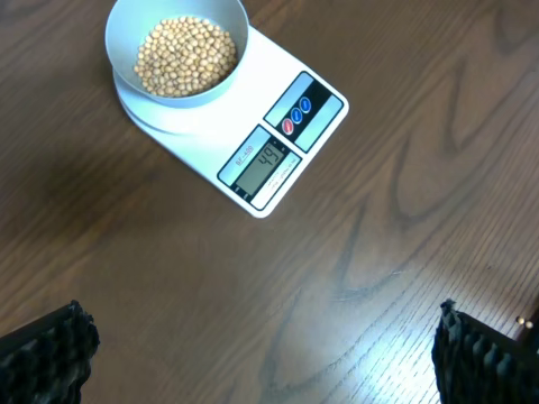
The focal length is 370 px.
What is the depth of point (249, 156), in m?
0.353
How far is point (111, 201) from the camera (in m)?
0.362
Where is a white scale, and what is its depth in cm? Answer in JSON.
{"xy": [248, 138], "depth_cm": 35.4}
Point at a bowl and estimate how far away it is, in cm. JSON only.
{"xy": [142, 20], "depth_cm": 33.0}
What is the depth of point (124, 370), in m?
0.335
